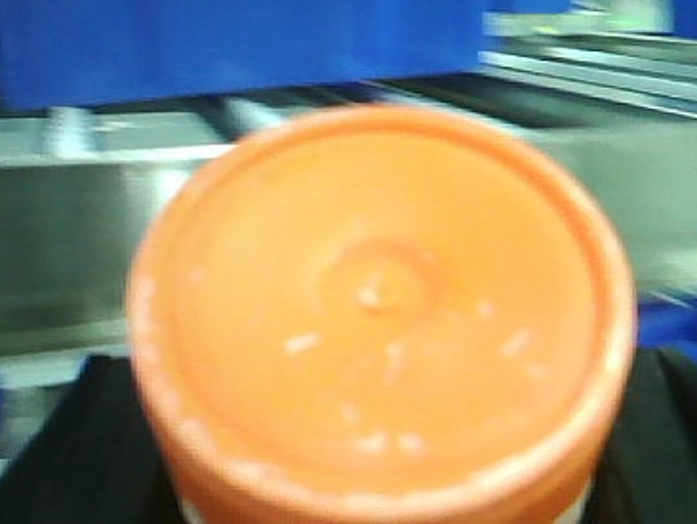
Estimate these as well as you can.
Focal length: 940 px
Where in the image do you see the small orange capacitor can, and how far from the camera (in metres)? (379,305), 0.086 metres
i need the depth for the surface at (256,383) About 0.082 metres
